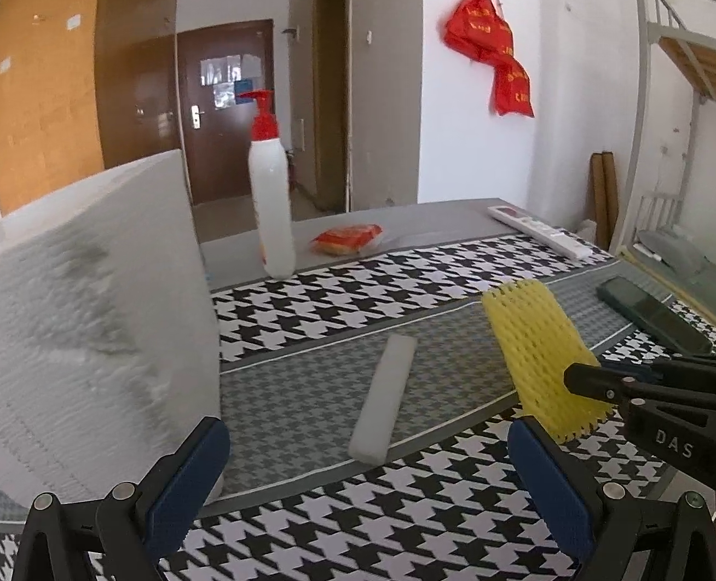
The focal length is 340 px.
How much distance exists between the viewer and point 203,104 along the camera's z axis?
9.549ft

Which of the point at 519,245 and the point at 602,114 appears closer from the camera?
the point at 519,245

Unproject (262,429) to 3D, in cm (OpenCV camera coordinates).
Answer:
(-6.2, 8.7, 19.5)

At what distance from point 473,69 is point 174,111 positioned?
110.00 inches

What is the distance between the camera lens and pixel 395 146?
149.5 cm

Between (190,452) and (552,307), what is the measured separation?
22.4 cm

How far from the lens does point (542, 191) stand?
1.675 meters

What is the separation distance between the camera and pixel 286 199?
32.3 cm

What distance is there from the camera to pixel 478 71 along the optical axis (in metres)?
1.198

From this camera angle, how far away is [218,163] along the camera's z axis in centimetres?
328.9

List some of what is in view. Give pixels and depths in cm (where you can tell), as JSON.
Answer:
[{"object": "white foam strip", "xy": [384, 399], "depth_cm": 20.3}, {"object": "white remote", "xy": [540, 229], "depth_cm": 44.4}, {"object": "white pump bottle", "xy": [271, 192], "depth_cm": 31.1}, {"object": "table", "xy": [420, 568], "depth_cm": 11.8}, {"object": "big white foam block", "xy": [70, 323]}, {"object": "dark phone", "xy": [655, 312], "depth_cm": 27.1}]

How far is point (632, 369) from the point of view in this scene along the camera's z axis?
0.140 meters

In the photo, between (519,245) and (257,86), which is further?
(257,86)

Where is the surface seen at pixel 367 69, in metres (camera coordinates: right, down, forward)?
(0.039, -1.203, 1.545)

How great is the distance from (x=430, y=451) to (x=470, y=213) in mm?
454

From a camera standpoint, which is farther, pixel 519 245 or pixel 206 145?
pixel 206 145

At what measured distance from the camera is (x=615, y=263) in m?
0.404

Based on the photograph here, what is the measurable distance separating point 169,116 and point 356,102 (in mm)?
2020
